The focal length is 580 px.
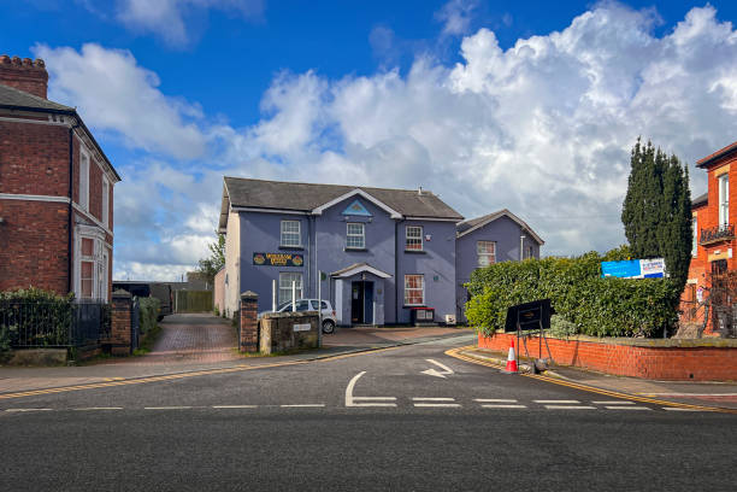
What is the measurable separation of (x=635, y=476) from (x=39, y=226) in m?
18.8

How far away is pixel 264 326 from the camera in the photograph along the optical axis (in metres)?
18.0

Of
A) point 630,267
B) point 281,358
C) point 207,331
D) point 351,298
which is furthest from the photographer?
point 351,298

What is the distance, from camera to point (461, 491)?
16.6 ft

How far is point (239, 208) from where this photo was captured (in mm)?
29969

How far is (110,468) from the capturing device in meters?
5.73

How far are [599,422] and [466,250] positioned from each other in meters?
28.3

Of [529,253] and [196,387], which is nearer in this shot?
[196,387]

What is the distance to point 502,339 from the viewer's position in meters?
18.5

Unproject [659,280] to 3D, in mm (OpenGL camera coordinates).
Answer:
(6533, -771, -13133)

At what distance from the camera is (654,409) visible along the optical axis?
9352 millimetres

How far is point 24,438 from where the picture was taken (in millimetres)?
7000

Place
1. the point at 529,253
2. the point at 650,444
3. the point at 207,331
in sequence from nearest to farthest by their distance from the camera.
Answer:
the point at 650,444, the point at 207,331, the point at 529,253

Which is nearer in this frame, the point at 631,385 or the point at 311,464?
the point at 311,464

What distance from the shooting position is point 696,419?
28.1 ft

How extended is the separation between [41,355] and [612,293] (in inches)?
553

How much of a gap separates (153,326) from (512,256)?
22.2m

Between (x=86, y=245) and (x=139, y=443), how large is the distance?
56.1ft

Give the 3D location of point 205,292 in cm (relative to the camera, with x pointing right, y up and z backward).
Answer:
(-1573, -447, -5638)

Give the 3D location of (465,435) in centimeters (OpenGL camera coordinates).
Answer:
(119, -232, -715)

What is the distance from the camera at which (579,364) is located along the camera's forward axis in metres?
14.4

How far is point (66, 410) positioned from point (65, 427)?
1.42 metres

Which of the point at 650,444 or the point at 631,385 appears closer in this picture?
the point at 650,444
